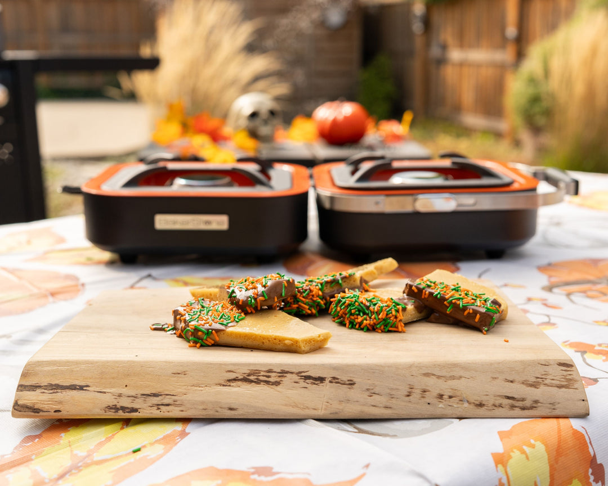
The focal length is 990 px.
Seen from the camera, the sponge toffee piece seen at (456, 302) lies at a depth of 87.0 centimeters.
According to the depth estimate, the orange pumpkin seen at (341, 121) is 204.7 centimeters from the camera.
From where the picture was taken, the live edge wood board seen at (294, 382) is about 80.6 centimeters away.
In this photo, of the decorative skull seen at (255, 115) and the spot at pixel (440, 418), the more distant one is the decorative skull seen at (255, 115).
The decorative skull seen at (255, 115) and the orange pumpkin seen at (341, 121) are 17.9 centimeters apart.
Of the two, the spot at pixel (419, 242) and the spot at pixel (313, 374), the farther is the spot at pixel (419, 242).
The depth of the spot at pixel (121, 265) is 117.5 centimeters.
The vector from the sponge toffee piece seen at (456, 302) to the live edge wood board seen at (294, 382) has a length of 16.8 centimeters.
